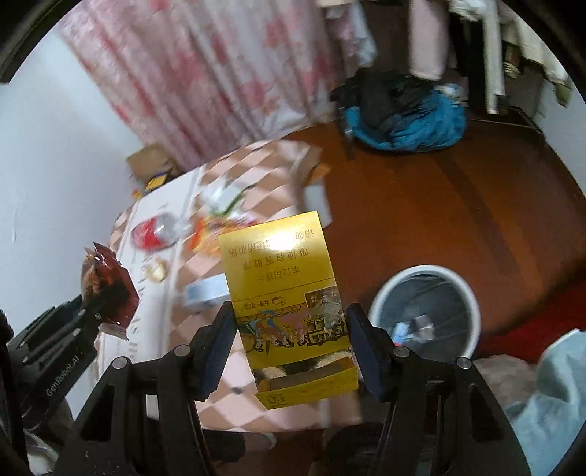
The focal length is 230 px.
**With respect to the checkered cloth near <279, 167>, where is the yellow cigarette box near <277, 266> in depth from the camera: farther or closer?**
Closer

**What horizontal direction, left or right, takes the white round trash bin near <428, 309> to the yellow cigarette box near <277, 266> in this picture?**
Left

**The checkered cloth near <279, 167> is the target. Which way does the white round trash bin near <428, 309> have to move in the image to reach it, right or left?**
Left

